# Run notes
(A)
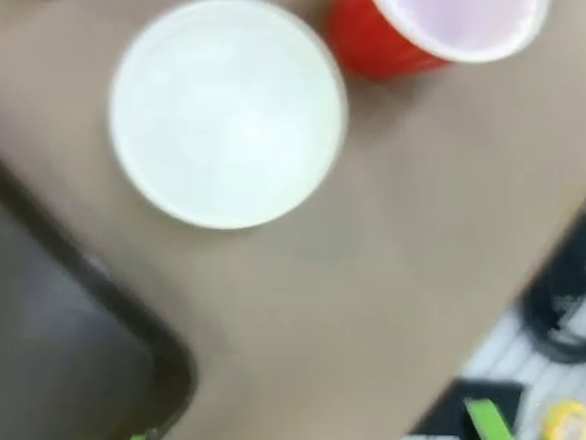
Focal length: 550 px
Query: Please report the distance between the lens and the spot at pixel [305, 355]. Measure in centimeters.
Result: 31 cm.
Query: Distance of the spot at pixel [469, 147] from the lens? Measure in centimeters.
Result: 34 cm.
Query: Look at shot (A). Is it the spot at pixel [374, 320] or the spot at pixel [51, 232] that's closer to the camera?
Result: The spot at pixel [51, 232].
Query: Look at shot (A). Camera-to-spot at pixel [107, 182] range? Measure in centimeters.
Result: 29 cm.
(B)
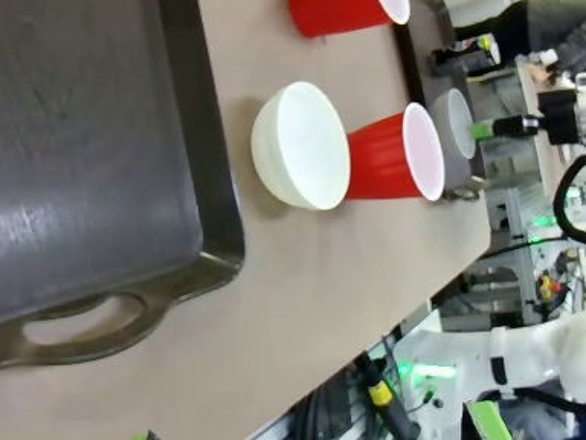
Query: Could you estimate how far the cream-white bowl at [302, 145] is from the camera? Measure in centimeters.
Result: 47 cm.
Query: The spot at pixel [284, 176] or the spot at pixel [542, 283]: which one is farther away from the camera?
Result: The spot at pixel [542, 283].
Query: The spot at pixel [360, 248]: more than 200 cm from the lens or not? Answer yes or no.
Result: No.
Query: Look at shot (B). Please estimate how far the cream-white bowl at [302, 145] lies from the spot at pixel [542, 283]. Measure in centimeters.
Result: 237 cm.
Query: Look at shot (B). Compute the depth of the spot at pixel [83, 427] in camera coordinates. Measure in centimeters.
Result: 31 cm.
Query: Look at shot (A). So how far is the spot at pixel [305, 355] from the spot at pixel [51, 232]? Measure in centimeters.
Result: 16 cm.
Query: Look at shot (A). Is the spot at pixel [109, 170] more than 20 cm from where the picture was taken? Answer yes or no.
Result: Yes.
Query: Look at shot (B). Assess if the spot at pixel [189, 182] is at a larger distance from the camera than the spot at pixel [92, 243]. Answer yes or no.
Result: Yes.
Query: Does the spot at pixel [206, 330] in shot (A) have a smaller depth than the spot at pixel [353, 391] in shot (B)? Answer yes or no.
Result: Yes.
